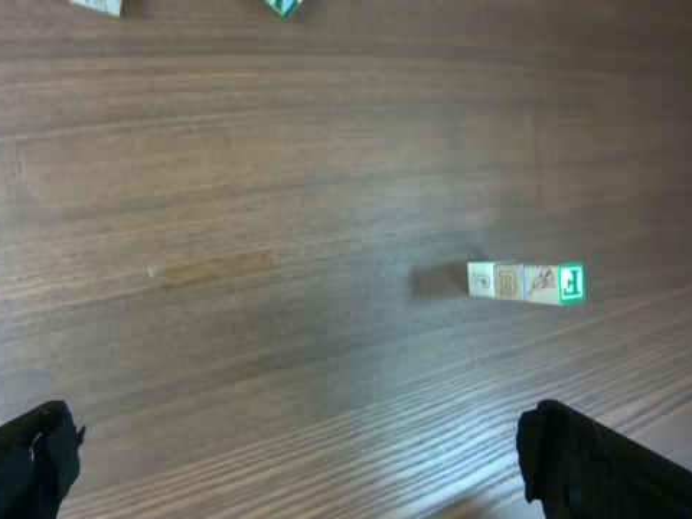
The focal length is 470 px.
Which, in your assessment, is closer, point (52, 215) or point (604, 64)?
point (52, 215)

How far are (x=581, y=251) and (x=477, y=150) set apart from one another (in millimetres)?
168

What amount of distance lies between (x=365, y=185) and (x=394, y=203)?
1.22 inches

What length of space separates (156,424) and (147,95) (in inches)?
8.68

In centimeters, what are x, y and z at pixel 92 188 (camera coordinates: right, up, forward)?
(-16.2, 4.6, 28.5)

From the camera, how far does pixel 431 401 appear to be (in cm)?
41.1

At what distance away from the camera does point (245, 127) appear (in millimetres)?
334

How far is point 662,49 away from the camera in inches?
22.79

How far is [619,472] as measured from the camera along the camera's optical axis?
0.072 meters

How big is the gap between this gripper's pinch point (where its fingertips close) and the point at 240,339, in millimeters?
246

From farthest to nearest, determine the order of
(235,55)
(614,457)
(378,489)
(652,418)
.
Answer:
(652,418)
(378,489)
(235,55)
(614,457)

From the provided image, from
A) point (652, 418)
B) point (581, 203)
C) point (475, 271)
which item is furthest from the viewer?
point (652, 418)

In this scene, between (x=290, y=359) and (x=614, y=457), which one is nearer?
(x=614, y=457)

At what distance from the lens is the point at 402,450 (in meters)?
0.396

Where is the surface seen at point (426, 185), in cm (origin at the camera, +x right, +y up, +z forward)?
(6.8, 6.4, 41.1)

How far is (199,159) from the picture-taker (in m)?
0.318

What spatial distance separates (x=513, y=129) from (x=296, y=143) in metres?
0.229

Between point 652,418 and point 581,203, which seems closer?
point 581,203

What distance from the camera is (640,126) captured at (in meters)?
0.558

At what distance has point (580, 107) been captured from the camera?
50.9 cm

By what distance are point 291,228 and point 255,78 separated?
0.371 feet

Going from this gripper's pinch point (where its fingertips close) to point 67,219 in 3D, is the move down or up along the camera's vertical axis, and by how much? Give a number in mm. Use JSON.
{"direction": "up", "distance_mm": 59}

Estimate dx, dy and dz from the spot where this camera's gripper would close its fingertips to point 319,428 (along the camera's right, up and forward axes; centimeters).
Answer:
(-1.2, -9.7, 26.5)

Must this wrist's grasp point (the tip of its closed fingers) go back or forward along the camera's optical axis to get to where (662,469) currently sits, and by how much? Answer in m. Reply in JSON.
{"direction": "back", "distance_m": 0.026}

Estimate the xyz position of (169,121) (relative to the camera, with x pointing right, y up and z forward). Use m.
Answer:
(-0.120, 0.094, 0.309)

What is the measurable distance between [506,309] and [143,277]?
32.5cm

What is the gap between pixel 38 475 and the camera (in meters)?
0.078
